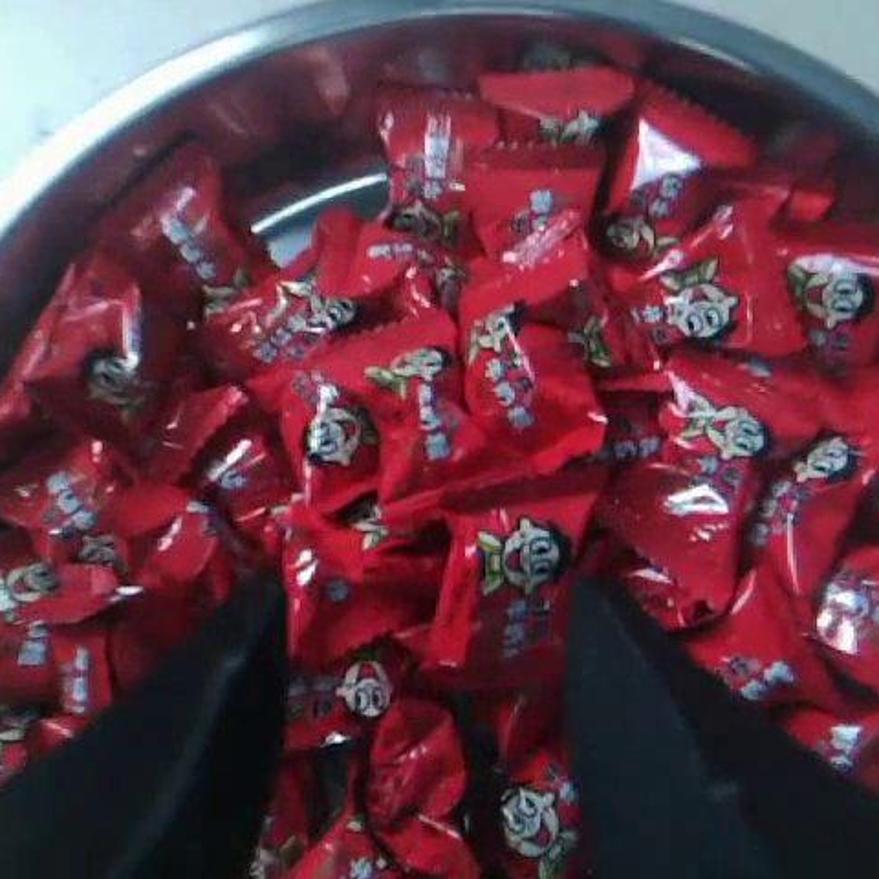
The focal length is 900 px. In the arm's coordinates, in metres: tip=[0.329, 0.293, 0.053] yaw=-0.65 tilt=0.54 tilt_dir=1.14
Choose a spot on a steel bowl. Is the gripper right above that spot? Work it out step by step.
Steel bowl: pixel (275, 96)
Where the gripper would land: (451, 621)
Gap right in the image ≈ -0.039 m
Gap up in the image ≈ 0.105 m
Image right, in the arm's axes = (cos(yaw), sin(yaw)) = (cos(-0.65), sin(-0.65)) = (0.796, -0.605)
Image up, in the arm's axes = (-sin(yaw), cos(yaw)) = (0.605, 0.796)
Move = gap right * image right + gap up * image up = -0.039 * (0.796, -0.605) + 0.105 * (0.605, 0.796) = (0.032, 0.107) m
New position = tip + move = (0.329, 0.293) + (0.032, 0.107) = (0.361, 0.400) m
Distance to move = sqrt(0.032^2 + 0.107^2) = 0.112 m
Lined up (within 0.02 m)? 0.112 >= 0.02, so no
